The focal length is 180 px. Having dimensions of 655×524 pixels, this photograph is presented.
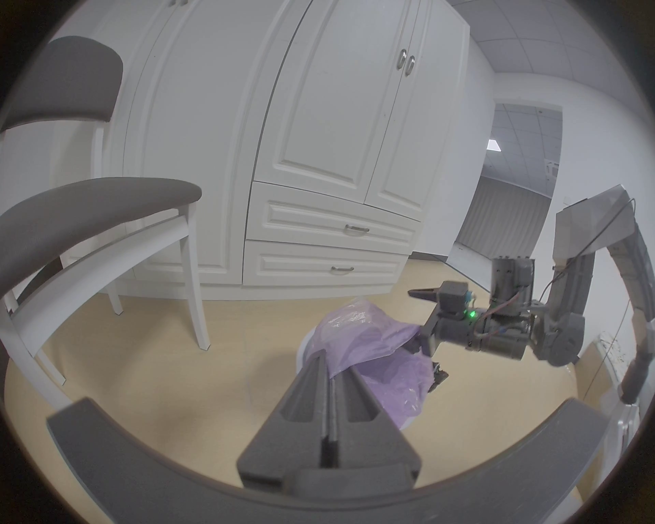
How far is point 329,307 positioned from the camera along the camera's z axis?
0.769m

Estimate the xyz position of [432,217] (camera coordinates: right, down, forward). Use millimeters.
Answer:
(1142, -484, 1721)

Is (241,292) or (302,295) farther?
(302,295)

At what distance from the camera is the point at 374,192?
2.078ft

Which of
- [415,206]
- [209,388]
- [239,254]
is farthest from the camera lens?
[415,206]

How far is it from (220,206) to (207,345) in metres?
0.406

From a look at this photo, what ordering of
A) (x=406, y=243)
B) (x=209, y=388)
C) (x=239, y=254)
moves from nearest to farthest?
(x=209, y=388), (x=239, y=254), (x=406, y=243)

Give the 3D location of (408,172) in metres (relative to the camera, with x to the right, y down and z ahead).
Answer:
(0.336, -0.374, 0.649)

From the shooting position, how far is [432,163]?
675 mm

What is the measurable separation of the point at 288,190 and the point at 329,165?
156 millimetres

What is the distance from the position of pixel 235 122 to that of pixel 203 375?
674 millimetres

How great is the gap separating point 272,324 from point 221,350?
0.197 meters

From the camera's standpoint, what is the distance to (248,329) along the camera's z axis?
0.543 meters

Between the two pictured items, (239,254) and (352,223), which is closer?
(239,254)

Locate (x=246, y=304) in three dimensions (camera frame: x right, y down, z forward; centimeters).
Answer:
(-31.6, 16.6, 64.1)

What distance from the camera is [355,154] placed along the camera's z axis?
53.6cm

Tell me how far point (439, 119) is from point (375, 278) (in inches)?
32.48

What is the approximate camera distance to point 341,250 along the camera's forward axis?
2.320ft

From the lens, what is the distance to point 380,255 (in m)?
0.808

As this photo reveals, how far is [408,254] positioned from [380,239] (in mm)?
248

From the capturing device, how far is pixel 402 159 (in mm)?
610

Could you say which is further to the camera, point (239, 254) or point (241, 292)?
point (241, 292)

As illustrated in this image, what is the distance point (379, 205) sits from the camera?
0.669 m
